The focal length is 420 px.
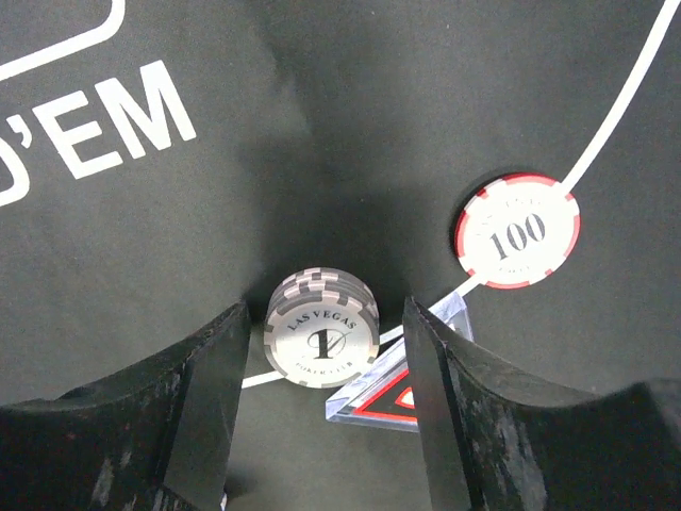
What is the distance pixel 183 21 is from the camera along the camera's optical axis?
110 mm

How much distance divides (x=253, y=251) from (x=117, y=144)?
0.052m

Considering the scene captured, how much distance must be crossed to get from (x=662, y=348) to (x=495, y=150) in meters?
0.114

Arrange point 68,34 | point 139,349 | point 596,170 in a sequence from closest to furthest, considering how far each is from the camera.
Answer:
1. point 68,34
2. point 596,170
3. point 139,349

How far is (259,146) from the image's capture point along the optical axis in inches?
4.95

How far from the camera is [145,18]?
0.359 feet

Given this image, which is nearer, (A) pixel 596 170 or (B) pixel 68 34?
(B) pixel 68 34

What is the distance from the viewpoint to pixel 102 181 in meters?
0.129

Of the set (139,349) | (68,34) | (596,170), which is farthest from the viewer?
(139,349)

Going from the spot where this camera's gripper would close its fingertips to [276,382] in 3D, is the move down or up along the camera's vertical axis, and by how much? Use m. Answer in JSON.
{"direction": "down", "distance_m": 0.031}

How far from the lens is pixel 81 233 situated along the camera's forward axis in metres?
0.136

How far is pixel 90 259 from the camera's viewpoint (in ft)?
0.462

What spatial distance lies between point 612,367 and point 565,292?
0.047 meters

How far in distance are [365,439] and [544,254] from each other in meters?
0.110

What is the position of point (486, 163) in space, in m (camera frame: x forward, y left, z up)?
(0.130, -0.045, 0.029)

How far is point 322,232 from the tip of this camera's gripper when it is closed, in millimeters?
30

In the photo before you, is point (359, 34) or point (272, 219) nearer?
point (359, 34)

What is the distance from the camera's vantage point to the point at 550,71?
4.67 inches

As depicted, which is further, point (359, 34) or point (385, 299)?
point (385, 299)

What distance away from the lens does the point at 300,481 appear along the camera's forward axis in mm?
197

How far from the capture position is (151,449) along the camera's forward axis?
7.1 centimetres

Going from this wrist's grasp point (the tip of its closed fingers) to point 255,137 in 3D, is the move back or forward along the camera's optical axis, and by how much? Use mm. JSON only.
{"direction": "back", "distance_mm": 24}

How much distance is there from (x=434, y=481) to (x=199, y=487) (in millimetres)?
55

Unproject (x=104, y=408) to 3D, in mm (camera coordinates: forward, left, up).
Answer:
(61, 35, -22)

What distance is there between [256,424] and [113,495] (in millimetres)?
120

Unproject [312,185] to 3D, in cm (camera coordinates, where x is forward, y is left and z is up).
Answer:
(13.2, 1.0, 2.3)

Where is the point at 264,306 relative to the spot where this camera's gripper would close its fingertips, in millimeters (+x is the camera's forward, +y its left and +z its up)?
(2, 22, 2)
